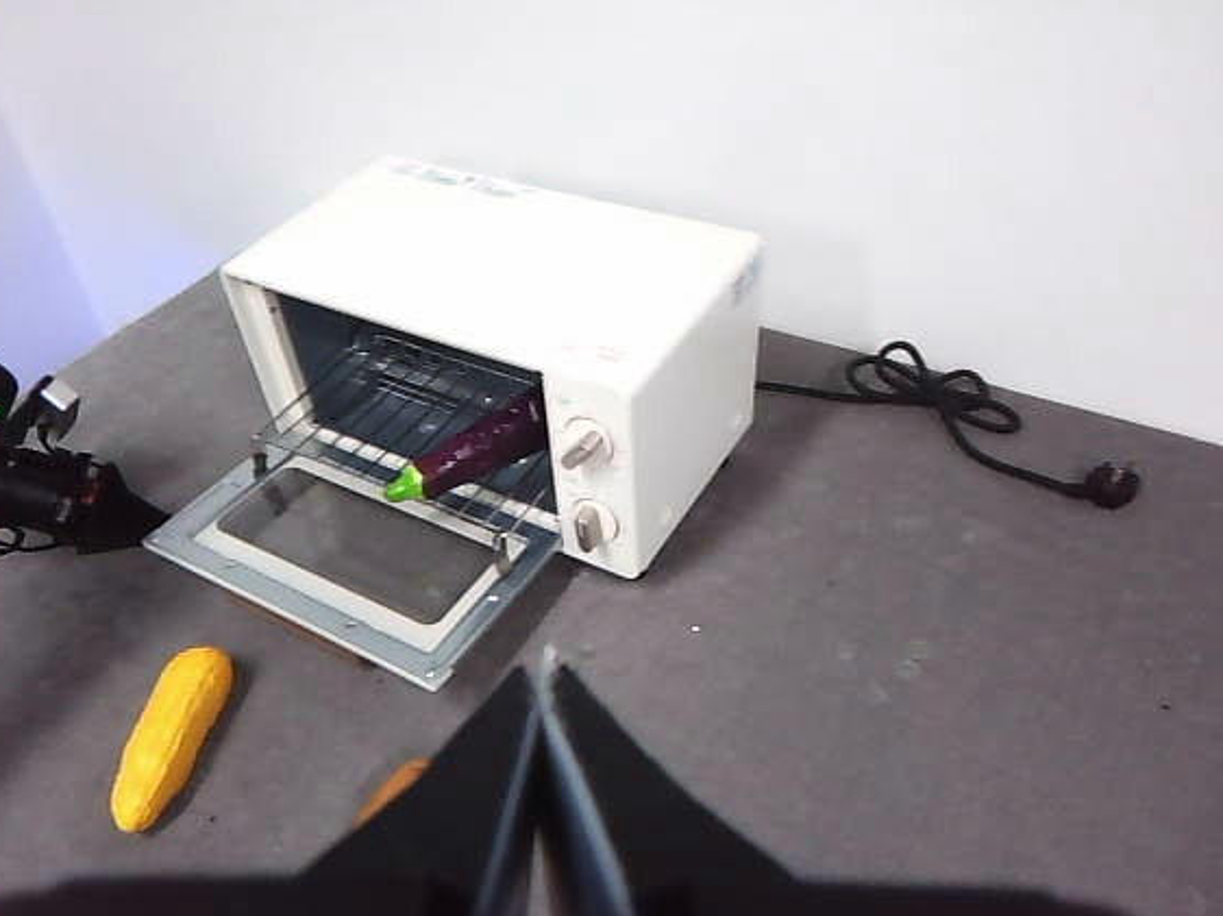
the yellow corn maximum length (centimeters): 13.2
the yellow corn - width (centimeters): 4.8
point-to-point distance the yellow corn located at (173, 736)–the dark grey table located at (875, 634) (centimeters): 48.5
